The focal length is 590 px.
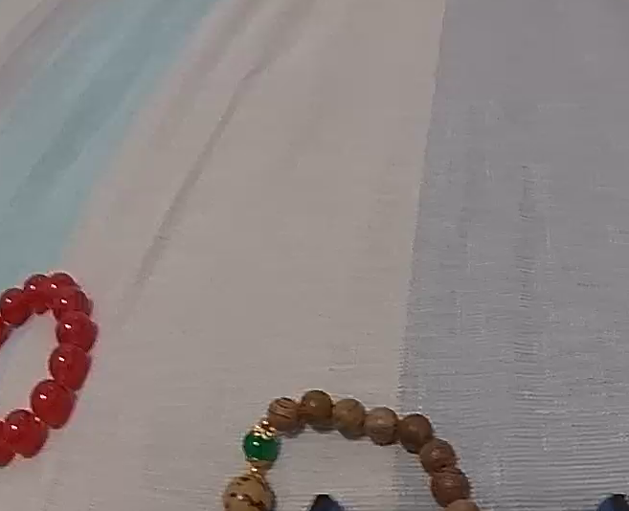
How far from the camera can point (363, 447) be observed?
13.2 centimetres

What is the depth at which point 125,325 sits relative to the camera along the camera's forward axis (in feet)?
0.61

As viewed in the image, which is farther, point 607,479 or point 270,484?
point 270,484

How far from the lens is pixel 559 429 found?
0.12 meters

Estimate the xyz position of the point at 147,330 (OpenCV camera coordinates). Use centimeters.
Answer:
(-5.3, 2.1, 18.1)

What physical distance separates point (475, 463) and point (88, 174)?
218mm

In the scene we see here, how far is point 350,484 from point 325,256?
7.3 centimetres

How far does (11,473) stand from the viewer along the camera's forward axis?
0.531ft

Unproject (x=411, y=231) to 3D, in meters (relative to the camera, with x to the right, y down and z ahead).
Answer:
(0.029, -0.007, 0.176)

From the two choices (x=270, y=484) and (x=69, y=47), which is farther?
(x=69, y=47)

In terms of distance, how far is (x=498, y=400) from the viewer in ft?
0.43

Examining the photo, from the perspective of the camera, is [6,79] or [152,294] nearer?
[152,294]

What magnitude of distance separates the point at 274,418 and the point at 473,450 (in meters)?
0.05

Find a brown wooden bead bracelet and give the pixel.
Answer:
[452,489]

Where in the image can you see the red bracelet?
(23, 366)

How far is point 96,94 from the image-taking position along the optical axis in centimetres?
32.1

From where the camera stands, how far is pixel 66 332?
0.18m

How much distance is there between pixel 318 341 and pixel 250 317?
0.03 meters

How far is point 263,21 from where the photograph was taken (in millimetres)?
319
